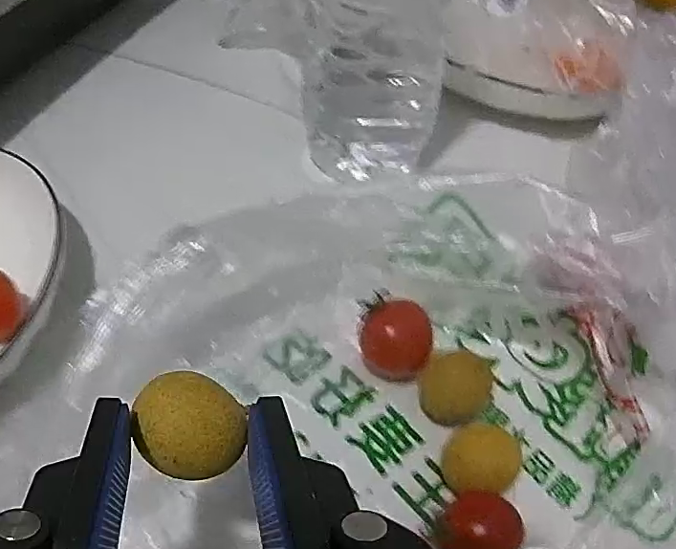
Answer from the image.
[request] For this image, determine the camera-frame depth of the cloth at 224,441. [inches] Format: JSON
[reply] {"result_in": null}
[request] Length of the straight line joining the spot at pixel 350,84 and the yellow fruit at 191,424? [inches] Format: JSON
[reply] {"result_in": 7.4}
